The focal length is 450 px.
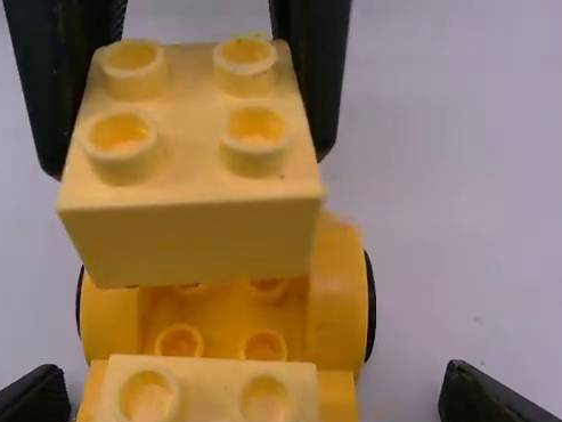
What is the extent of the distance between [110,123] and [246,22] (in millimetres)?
175

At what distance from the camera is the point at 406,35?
211mm

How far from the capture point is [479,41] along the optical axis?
21.1 cm

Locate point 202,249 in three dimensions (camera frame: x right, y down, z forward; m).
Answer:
(-0.011, 0.005, 0.060)

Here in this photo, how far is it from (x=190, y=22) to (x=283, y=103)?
0.170 metres

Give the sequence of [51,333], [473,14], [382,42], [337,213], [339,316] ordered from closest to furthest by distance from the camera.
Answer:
1. [339,316]
2. [51,333]
3. [337,213]
4. [382,42]
5. [473,14]

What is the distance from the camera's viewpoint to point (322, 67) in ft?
0.216

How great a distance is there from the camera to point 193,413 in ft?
0.195

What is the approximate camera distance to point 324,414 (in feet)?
0.243

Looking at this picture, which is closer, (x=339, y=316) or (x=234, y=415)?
(x=234, y=415)

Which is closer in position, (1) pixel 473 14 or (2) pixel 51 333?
(2) pixel 51 333

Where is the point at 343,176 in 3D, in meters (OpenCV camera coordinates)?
(0.020, -0.011, 0.149)

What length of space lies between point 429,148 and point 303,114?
0.109 metres

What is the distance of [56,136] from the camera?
6.1cm

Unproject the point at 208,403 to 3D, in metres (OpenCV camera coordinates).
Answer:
(-0.010, 0.027, 0.061)

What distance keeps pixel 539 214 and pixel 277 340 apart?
0.337ft

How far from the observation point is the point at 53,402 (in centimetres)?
8.5

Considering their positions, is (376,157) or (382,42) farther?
(382,42)

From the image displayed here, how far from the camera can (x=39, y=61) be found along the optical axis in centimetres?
5.9

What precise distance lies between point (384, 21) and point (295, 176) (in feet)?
0.625

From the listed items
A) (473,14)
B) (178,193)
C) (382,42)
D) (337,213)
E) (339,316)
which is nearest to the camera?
(178,193)

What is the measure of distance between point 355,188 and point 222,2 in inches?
5.40

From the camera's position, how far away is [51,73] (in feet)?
0.194
